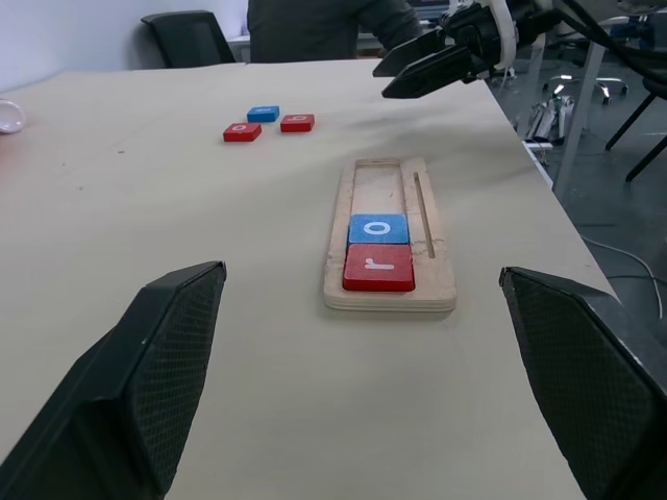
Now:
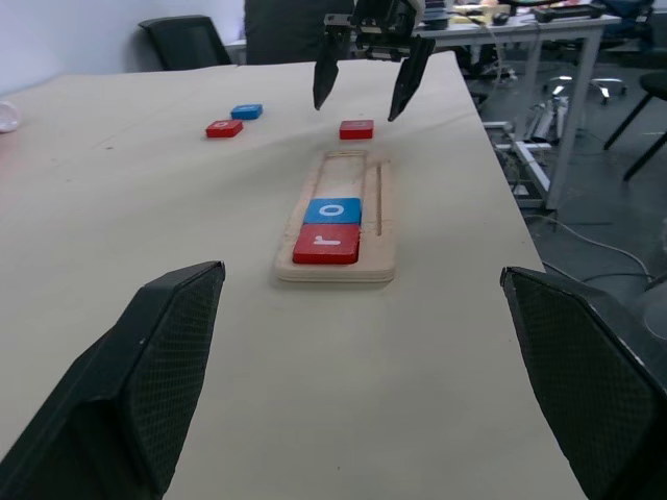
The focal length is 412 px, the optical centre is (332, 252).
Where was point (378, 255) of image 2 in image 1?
[437, 282]
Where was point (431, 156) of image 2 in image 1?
[469, 166]
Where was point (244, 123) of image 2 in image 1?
[262, 126]
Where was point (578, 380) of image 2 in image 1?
on the gripper
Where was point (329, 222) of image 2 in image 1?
[377, 242]
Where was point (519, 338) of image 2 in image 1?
on the gripper
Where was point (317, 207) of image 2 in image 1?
[360, 225]
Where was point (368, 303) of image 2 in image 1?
[431, 337]
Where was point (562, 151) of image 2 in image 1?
[567, 152]
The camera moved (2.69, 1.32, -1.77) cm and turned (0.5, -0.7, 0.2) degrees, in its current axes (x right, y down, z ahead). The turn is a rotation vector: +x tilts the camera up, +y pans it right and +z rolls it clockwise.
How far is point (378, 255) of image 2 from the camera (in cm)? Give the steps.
Same point in image 1: (437, 282)
Lens distortion: small
Without the rotation = (437, 282) rotated by (-0.5, 0.7, -0.2) degrees = (443, 285)
Parallax in x = 443 - 378 = 65 px
Pixels from centre = 443 - 332 = 111 px
Depth = (focal length · move right - pixels from centre · move ahead) / parallax = (412 · 2.69 - 111 · (-1.77)) / 65 = (1108.28 - (-196.47)) / 65 = 1304.75 / 65 = 20.1 cm
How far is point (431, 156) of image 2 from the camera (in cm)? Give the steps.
Same point in image 1: (469, 166)
Lens distortion: small
Without the rotation = (469, 166) rotated by (-0.5, 0.7, -0.2) degrees = (474, 169)
Parallax in x = 474 - 431 = 43 px
Pixels from centre = 474 - 332 = 142 px
Depth = (focal length · move right - pixels from centre · move ahead) / parallax = (412 · 2.69 - 142 · (-1.77)) / 43 = (1108.28 - (-251.34)) / 43 = 1359.62 / 43 = 31.6 cm
